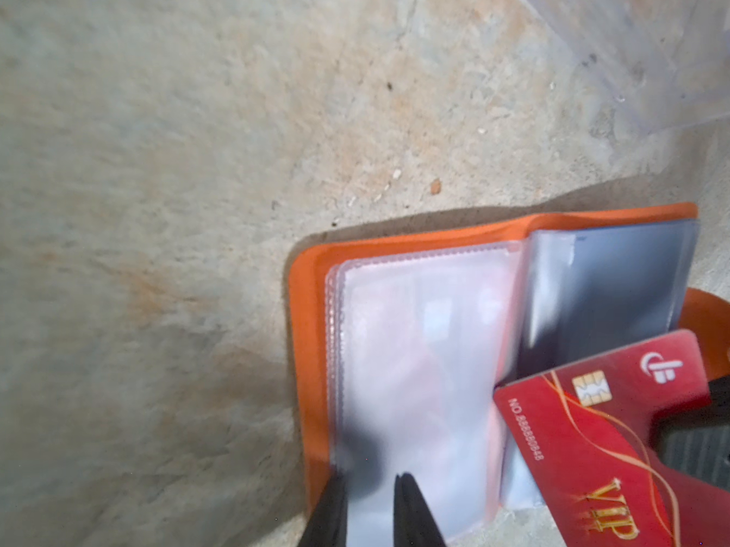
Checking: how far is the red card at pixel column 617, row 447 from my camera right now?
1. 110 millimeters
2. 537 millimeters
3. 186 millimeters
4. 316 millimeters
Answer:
1.
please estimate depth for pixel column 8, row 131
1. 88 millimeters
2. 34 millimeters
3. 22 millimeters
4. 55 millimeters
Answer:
4.
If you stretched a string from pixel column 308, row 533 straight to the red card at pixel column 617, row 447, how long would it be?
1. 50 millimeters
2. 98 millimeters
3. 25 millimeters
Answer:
2.
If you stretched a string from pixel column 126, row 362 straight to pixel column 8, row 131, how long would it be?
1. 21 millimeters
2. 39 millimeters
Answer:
2.
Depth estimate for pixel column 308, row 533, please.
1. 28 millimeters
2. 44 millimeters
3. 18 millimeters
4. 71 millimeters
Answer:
4.
